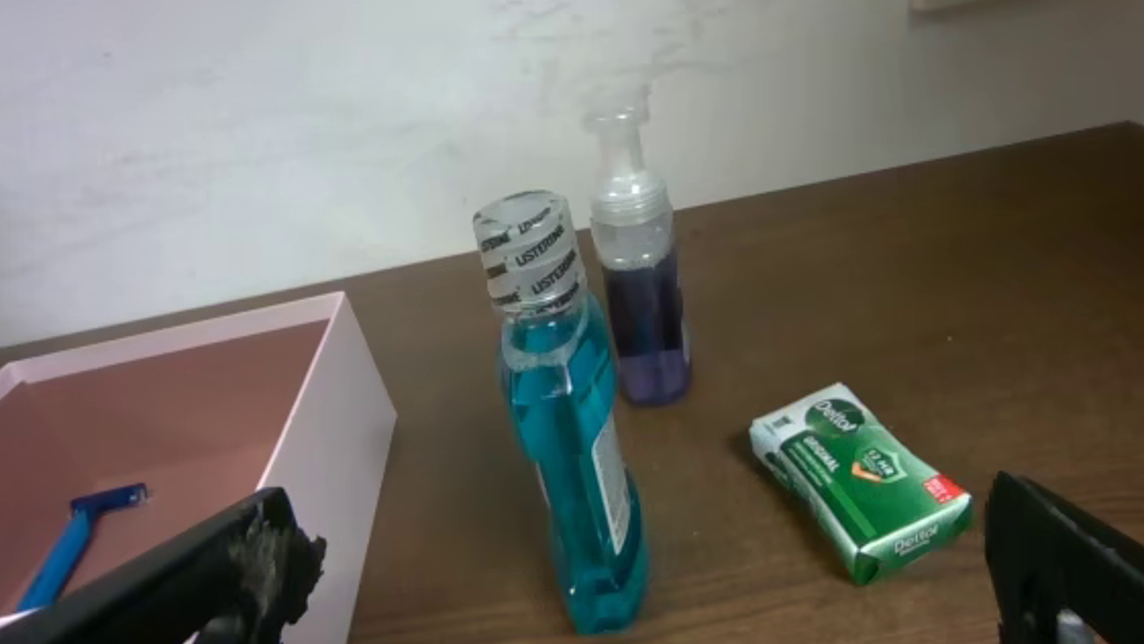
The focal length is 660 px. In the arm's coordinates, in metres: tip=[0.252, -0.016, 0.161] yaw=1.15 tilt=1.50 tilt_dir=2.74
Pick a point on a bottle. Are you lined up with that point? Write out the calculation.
Bottle: at (553, 357)
Spot straight below the gripper: below the image
Offset right in the image ≈ -0.028 m
Offset up in the image ≈ 0.108 m
Image right, in the arm's axes = (cos(yaw), sin(yaw)) = (cos(1.15), sin(1.15)) = (0.408, 0.913)
Image up, in the arm's axes = (-sin(yaw), cos(yaw)) = (-0.913, 0.408)
Move = offset right × image right + offset up × image up = -0.028 × (0.408, 0.913) + 0.108 × (-0.913, 0.408) = (-0.110, 0.018) m
Goal = tip + move = (0.252, -0.016) + (-0.110, 0.018) = (0.142, 0.002) m
Length of the move = √((-0.110)² + 0.018²) = 0.111 m
Lined up (within 0.02 m)? 0.111 ≥ 0.02, so no
